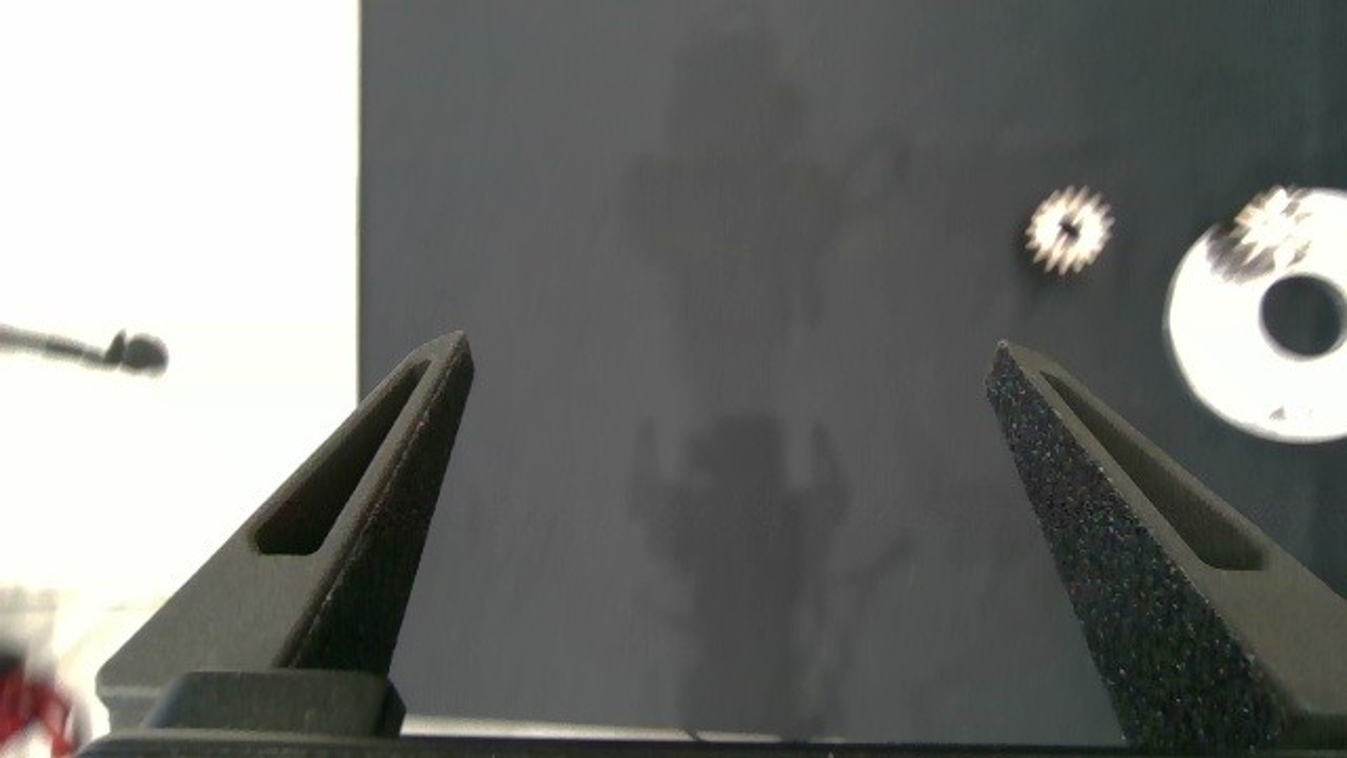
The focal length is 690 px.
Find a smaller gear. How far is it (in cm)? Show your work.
Pixel: (1068, 224)
Edge pixels: (1037, 262), (1099, 200)
Size in the image = sqrt((1099 - 1037)^2 + (262 - 200)^2) = 88 px
Physical size ≈ 4.7 cm
Depth = focal length * physical size / size in the image = 690 * 4.7 / 88 = 36.9 cm
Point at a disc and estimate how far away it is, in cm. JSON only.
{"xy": [1221, 335], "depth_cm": 39.2}
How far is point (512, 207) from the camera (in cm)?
44.5
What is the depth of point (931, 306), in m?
0.417
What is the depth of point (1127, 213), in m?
0.406
